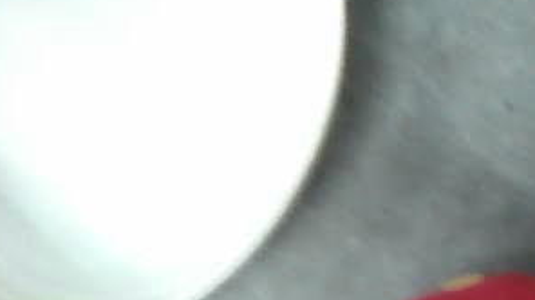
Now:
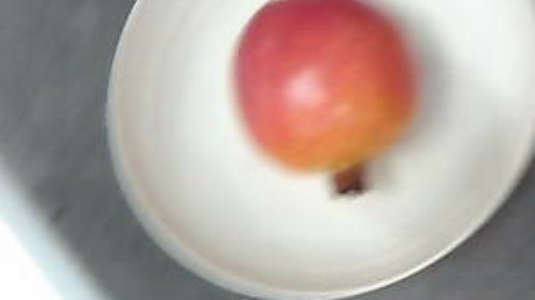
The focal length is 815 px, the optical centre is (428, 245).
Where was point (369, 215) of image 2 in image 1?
[184, 211]
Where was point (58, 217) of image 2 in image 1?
out of view
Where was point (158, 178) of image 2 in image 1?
out of view
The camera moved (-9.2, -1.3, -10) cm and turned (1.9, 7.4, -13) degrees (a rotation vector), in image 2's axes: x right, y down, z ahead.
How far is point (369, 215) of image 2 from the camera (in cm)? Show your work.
In image 1: (184, 211)
Lens distortion: small
Corrected for the turn = (184, 211) rotated by (-1.9, -7.4, 13) degrees = (77, 168)
Shift in x = 77 − 369 = -292 px
Pixels from centre = 77 − 428 = -351 px
Depth = (focal length × move right − pixels from centre × move ahead) ÷ shift = (815 × (-9.2) − (-351) × (-10)) ÷ (-292) = (-7498 − 3510) ÷ (-292) = -11008 ÷ (-292) = 37.7 cm
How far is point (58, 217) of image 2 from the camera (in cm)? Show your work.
In image 1: out of view, so can't triangulate
Estimated depth ≈ 40.4 cm
